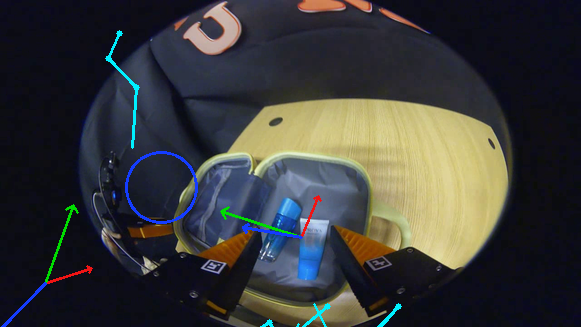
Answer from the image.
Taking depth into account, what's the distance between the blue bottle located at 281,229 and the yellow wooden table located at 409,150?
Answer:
Close to 35.6 centimetres.
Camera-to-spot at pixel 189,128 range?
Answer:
It's roughly 65.5 centimetres from the lens.
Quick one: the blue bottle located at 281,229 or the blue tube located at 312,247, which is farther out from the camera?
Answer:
The blue bottle.
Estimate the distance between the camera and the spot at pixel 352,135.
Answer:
About 36.5 centimetres from the camera.
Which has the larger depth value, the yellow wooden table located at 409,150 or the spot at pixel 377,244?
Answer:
The yellow wooden table located at 409,150 lies farther out.
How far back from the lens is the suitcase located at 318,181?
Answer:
Looks like 30.4 centimetres.
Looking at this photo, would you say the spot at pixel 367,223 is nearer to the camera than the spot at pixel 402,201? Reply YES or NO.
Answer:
YES.
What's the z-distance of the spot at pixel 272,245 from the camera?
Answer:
Around 21.9 centimetres.
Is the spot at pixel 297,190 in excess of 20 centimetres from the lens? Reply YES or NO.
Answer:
YES.
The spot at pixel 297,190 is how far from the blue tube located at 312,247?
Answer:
Best guess: 14.6 centimetres.
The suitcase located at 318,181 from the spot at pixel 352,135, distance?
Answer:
I'd say 18.4 centimetres.
